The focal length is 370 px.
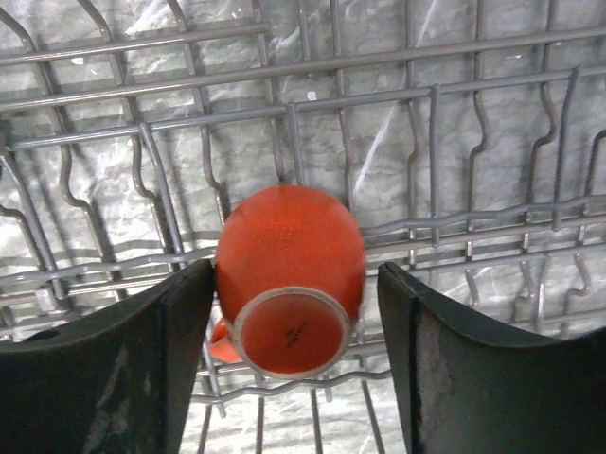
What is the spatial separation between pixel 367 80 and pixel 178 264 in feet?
0.40

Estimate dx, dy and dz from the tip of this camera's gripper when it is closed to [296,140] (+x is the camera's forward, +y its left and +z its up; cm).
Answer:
(0.9, 0.3, 5.3)

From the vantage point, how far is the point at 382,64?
6.05 inches

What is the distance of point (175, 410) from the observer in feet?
0.33

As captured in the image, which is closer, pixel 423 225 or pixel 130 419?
pixel 130 419

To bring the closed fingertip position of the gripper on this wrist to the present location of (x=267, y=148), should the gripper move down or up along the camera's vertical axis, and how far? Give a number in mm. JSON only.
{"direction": "up", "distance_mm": 50}

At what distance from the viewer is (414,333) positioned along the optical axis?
0.10 meters

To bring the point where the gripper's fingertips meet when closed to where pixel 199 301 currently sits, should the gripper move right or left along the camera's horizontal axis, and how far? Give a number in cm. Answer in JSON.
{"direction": "left", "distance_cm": 3.3}

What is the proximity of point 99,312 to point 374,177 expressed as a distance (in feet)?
0.40

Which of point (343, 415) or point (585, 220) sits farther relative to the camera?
point (343, 415)

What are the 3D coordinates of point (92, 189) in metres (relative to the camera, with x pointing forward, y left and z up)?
(0.162, 0.096, 0.015)

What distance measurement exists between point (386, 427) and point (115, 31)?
0.820 feet

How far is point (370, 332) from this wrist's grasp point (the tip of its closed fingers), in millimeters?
75

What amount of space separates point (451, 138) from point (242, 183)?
0.10m

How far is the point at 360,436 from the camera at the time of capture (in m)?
0.23

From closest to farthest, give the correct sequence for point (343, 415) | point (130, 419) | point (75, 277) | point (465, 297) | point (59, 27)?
point (130, 419)
point (59, 27)
point (75, 277)
point (465, 297)
point (343, 415)

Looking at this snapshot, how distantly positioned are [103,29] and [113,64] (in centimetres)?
1.2

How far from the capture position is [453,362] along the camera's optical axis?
0.250 feet

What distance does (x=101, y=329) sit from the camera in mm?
76

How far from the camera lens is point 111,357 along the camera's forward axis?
0.07 meters

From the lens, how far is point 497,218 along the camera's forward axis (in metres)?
0.18

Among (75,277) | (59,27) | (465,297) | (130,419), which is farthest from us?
(465,297)

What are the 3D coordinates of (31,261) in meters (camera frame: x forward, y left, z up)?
(0.172, 0.130, -0.017)

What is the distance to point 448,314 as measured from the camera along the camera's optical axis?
3.57 inches

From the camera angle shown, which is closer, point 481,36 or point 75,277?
point 481,36

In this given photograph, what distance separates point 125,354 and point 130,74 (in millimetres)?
120

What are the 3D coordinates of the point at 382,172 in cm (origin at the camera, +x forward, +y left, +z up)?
(17.0, -3.3, 2.4)
